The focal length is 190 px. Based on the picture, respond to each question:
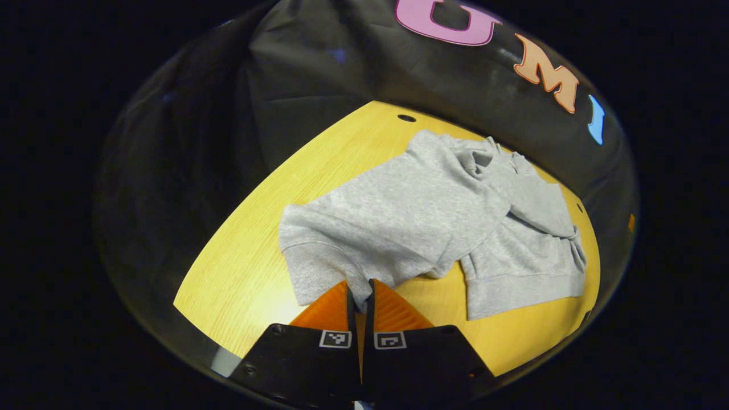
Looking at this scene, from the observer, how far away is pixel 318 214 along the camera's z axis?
6.69 inches

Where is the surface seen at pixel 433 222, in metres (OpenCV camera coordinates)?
(0.075, 0.017, 0.191)

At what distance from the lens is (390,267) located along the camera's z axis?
0.152 m

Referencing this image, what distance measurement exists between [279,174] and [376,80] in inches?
18.60

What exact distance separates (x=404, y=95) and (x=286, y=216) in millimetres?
546

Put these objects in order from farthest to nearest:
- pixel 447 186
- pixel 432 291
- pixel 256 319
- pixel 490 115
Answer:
1. pixel 490 115
2. pixel 447 186
3. pixel 432 291
4. pixel 256 319

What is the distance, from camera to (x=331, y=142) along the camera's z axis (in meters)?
0.298

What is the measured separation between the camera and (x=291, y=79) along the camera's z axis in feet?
1.214

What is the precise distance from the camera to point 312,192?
0.215m

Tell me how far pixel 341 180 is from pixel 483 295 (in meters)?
0.232

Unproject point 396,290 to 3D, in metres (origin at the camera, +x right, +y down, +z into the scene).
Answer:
(0.028, 0.083, 0.149)

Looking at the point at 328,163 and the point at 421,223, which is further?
the point at 328,163

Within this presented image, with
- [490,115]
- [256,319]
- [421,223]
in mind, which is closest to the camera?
[256,319]

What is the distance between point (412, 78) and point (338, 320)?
0.620 metres

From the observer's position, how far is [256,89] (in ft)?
1.153

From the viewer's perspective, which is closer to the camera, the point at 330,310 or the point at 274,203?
the point at 330,310

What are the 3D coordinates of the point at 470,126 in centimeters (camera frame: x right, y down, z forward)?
(34.1, -30.5, 46.2)

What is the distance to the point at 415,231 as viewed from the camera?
18.1 centimetres

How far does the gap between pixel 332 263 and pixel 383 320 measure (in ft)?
0.235

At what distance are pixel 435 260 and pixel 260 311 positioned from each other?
173mm

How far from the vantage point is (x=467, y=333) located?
0.385 feet

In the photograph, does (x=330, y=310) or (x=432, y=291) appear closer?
(x=330, y=310)

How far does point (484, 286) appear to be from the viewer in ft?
0.482
